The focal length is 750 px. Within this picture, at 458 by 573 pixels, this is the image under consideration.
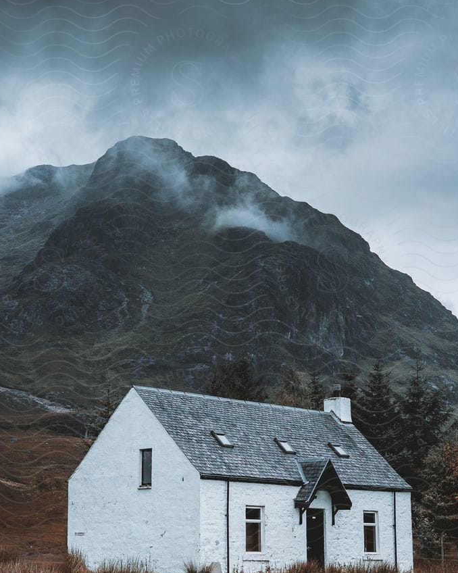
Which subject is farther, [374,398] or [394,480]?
[374,398]

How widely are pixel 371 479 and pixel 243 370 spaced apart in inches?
1046

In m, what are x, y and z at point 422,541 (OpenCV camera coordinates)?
(10.14, 13.47, 37.74)

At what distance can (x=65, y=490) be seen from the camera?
49973mm

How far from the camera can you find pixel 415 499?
41.7 meters

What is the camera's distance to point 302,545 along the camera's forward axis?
85.7 feet

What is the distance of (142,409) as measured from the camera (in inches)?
1006

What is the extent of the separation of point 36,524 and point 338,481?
19.9m

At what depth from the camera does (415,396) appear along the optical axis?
45388 mm

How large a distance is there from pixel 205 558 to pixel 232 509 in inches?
73.8

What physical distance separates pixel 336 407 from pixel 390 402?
12087 millimetres

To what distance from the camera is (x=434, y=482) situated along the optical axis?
38947 mm

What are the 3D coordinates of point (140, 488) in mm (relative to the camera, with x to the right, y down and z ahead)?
(-3010, 6979, 25072)

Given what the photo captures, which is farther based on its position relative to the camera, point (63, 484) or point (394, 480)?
point (63, 484)

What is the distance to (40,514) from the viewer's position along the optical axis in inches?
1666

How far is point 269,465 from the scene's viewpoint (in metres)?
26.3

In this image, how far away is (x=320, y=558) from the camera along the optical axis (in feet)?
88.2

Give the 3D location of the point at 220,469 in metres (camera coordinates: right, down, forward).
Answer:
(-0.26, 6.09, 24.06)

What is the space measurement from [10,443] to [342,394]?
3562cm

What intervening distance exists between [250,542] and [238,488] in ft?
6.72
